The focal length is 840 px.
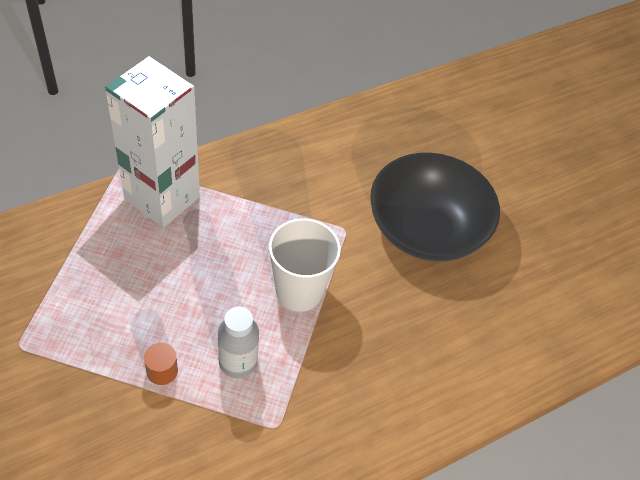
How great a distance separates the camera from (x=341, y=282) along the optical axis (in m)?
1.048

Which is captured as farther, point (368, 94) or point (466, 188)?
point (368, 94)

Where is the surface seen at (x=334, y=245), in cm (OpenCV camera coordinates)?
(1.7, 0.6, 97.1)

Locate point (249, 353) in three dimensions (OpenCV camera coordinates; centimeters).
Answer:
(-7.7, 12.3, 91.9)

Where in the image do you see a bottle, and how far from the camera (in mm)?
(238, 343), 900 mm

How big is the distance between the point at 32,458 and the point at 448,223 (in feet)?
1.898

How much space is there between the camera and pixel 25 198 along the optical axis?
2104 mm

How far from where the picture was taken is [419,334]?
3.329 ft

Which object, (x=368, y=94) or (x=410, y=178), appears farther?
(x=368, y=94)

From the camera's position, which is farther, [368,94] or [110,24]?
[110,24]

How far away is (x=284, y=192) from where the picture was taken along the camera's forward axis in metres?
1.122

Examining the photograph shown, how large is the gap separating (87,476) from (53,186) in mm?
1376

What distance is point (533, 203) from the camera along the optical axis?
114.7 centimetres

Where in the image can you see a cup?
(302, 257)

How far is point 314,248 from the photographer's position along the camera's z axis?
1.007 m

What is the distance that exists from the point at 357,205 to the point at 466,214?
0.144 m

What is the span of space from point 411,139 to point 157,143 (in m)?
0.402

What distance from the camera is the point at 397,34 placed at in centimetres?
257.2

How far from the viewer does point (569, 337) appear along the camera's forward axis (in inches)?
40.55
